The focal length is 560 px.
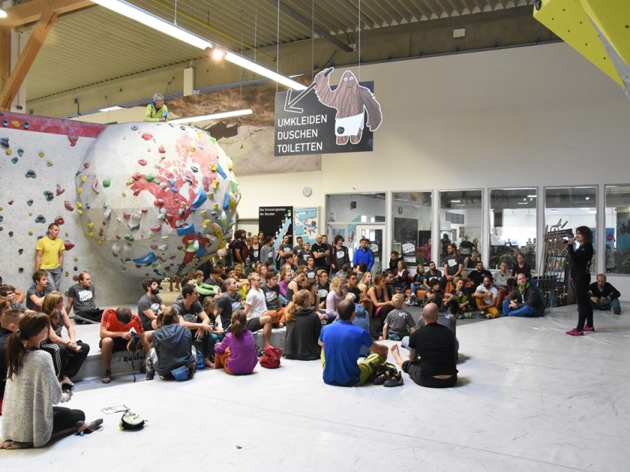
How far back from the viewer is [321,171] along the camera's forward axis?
17981 mm

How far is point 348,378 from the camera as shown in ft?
20.5

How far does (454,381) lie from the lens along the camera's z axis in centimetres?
633

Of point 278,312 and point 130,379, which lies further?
point 278,312

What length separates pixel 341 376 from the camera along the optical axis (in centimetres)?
626

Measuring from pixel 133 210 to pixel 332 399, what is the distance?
580cm

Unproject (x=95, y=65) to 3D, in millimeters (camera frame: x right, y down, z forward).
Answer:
(-8150, -6324, 20681)

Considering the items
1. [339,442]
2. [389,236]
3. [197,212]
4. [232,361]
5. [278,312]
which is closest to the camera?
[339,442]

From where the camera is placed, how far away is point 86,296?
9.30 metres

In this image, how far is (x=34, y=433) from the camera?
13.7 ft

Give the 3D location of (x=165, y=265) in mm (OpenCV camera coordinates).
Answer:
(-2840, 565, 10608)

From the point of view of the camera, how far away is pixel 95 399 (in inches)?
221

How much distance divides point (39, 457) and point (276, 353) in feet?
11.5

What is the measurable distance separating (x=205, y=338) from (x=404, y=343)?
2773 mm

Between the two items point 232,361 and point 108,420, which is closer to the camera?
point 108,420

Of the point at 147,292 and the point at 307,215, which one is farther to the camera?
the point at 307,215

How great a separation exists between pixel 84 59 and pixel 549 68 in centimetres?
1532

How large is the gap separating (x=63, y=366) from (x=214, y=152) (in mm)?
5563

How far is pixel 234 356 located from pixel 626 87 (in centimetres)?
508

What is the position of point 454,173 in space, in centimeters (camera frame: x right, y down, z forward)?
(395, -178, 1601)

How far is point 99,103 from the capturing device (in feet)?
76.3

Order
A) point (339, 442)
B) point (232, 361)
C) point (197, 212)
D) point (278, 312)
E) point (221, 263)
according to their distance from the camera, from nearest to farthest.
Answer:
point (339, 442) → point (232, 361) → point (278, 312) → point (197, 212) → point (221, 263)

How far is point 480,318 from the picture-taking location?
1174 cm
